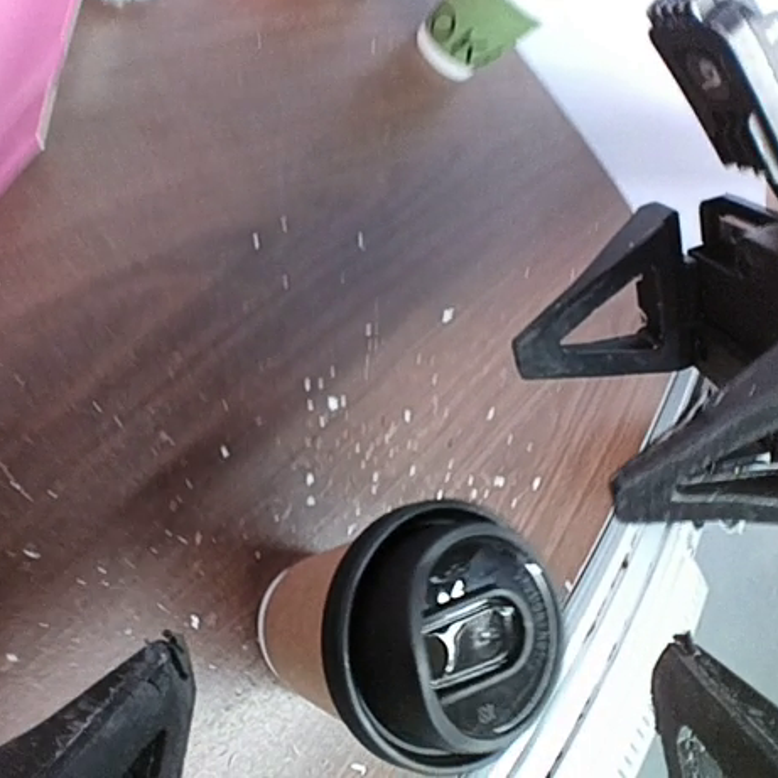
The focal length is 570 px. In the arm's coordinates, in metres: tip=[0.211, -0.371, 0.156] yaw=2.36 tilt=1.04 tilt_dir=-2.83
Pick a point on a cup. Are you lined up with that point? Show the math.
Cup: pixel (419, 630)
Where the gripper would land, going straight down: (204, 646)
Error right in the image ≈ 0.024 m
Error up in the image ≈ 0.010 m
Image right, in the arm's axes = (cos(yaw), sin(yaw)) = (cos(2.36), sin(2.36)) = (-0.710, 0.704)
Image up, in the arm's axes = (-sin(yaw), cos(yaw)) = (-0.704, -0.710)
Move = error right · image right + error up · image up = 0.024 · (-0.710, 0.704) + 0.010 · (-0.704, -0.710) = (-0.024, 0.010) m
Goal = tip + move = (0.211, -0.371) + (-0.024, 0.010) = (0.187, -0.361) m
Distance to move = √((-0.024)² + 0.010²) = 0.026 m
Lined up (within 0.02 m)? 0.026 ≥ 0.02, so no
